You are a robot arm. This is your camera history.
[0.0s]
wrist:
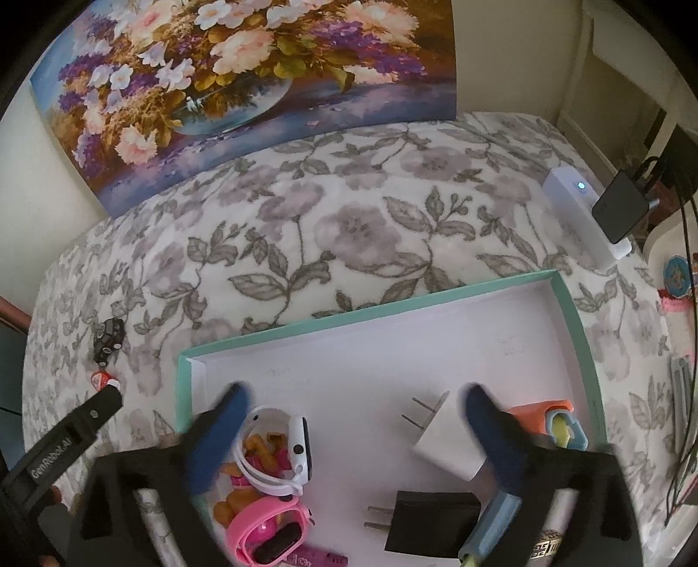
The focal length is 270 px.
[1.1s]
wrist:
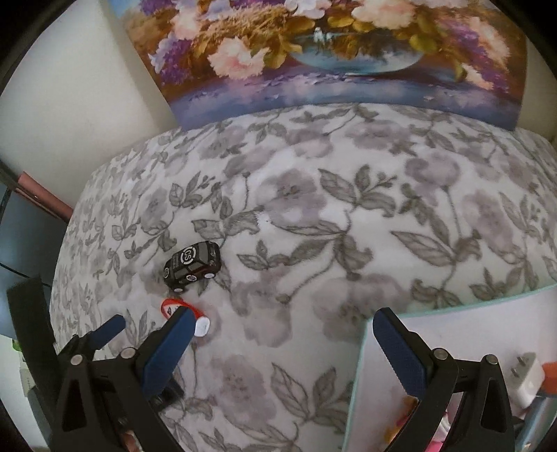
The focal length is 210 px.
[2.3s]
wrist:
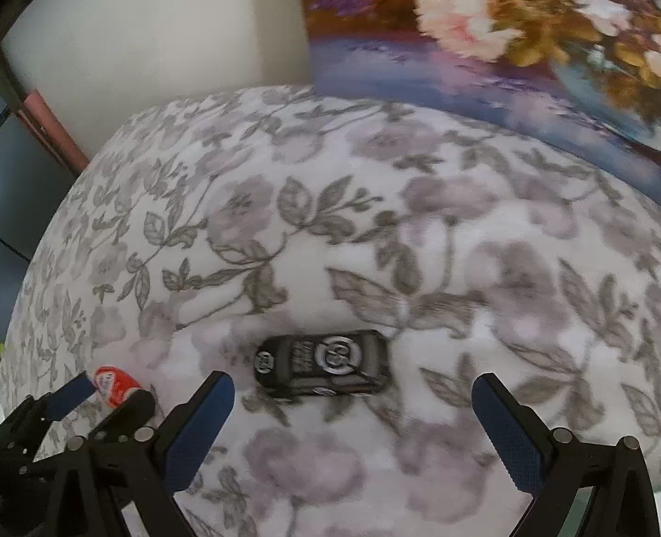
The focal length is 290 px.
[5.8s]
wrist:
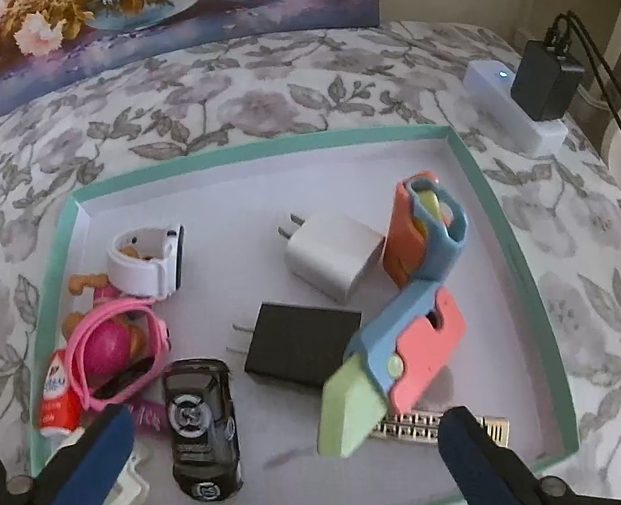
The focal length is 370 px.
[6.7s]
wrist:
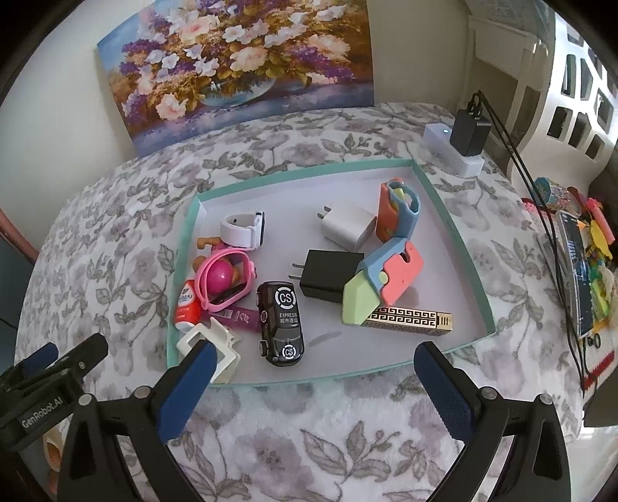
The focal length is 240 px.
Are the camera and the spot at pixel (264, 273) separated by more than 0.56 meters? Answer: no
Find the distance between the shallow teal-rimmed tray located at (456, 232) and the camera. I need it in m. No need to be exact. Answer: approx. 0.21 meters
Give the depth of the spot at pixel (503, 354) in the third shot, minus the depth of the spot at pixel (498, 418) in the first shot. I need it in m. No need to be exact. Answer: 0.05 meters
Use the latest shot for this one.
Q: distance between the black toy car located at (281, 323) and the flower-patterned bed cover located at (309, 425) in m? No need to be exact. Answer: approx. 0.09 meters
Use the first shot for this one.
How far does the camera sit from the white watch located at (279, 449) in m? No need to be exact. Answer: approx. 0.15 meters
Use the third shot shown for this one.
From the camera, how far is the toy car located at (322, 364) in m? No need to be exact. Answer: approx. 0.12 meters
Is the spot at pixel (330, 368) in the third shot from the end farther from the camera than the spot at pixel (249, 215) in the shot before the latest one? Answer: no
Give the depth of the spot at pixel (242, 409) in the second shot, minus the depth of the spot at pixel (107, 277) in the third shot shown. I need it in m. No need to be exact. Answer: -0.08 meters
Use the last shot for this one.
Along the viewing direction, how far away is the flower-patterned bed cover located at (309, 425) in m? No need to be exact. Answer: approx. 0.17 meters
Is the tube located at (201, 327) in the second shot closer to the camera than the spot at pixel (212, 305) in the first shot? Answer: yes
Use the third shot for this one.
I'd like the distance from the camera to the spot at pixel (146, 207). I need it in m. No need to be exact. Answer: approx. 0.26 meters
